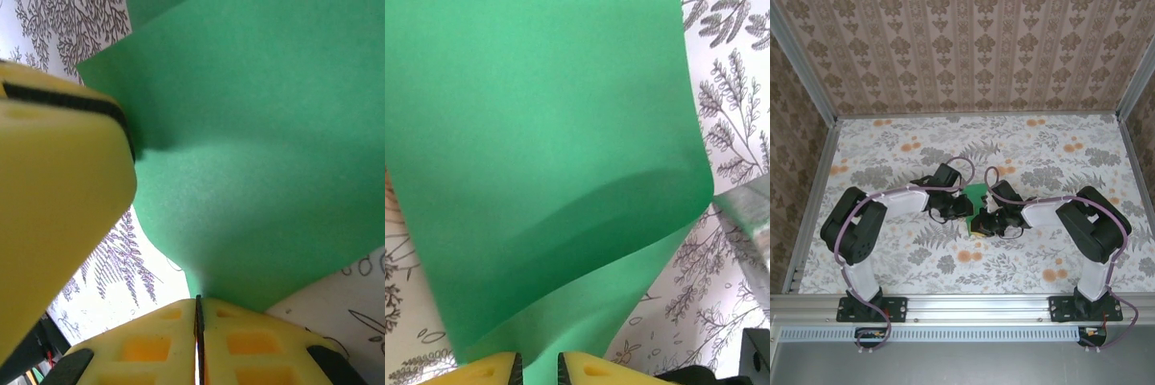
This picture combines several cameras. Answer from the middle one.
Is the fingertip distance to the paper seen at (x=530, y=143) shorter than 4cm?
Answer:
no
